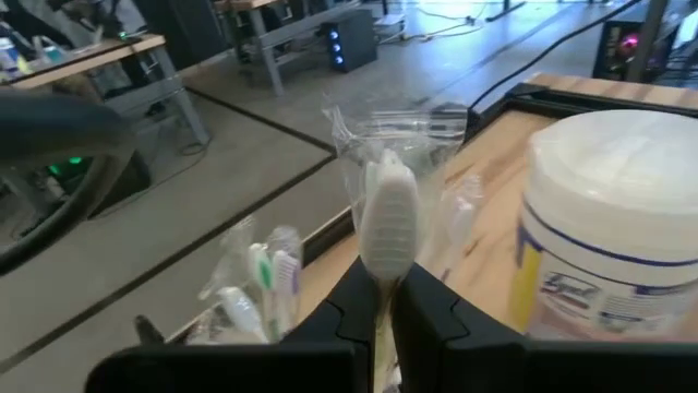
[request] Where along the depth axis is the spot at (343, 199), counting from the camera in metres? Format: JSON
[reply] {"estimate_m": 2.0}
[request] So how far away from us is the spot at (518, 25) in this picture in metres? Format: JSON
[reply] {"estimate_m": 3.8}
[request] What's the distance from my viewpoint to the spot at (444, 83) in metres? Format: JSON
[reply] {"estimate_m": 3.0}
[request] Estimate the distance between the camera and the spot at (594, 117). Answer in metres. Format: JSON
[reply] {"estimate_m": 0.2}
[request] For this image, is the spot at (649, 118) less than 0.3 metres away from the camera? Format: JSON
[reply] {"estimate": true}
